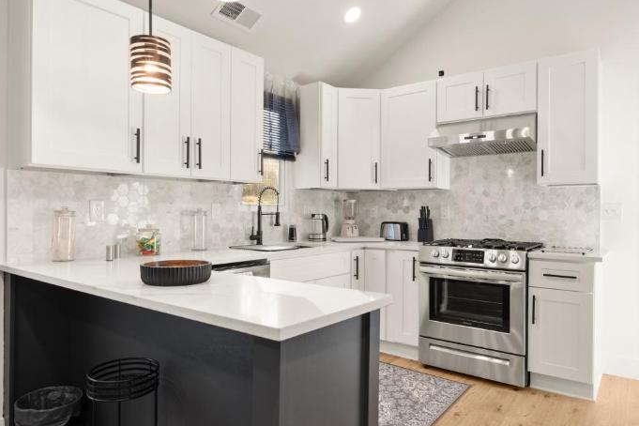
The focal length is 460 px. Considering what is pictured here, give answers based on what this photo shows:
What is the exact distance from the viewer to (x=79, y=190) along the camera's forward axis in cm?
278

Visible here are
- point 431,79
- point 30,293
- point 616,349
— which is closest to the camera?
point 30,293

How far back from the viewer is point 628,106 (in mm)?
3420

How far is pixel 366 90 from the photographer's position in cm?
433

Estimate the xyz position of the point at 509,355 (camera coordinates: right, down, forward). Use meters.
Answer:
(1.38, 1.02, 3.31)

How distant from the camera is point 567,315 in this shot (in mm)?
3122

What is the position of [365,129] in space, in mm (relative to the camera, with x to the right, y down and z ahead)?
(442, -797, 4341)

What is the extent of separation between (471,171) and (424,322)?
1442mm

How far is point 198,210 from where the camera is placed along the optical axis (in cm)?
348

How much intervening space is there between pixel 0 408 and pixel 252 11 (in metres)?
2.95

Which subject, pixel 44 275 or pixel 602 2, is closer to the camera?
pixel 44 275

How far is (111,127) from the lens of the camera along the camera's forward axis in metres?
2.61

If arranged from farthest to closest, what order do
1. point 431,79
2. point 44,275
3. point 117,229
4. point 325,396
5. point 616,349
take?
1. point 431,79
2. point 616,349
3. point 117,229
4. point 44,275
5. point 325,396

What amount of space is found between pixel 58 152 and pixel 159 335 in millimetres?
1116

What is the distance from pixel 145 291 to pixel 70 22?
1.64m

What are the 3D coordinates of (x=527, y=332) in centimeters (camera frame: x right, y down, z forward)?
(149, 85, 327)

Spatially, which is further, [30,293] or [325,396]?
[30,293]

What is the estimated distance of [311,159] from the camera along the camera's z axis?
14.1ft

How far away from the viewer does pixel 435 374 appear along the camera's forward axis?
140 inches

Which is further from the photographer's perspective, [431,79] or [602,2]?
[431,79]

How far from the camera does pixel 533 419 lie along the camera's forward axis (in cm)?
281

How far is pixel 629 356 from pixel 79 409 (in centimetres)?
376

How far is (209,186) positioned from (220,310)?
2331mm
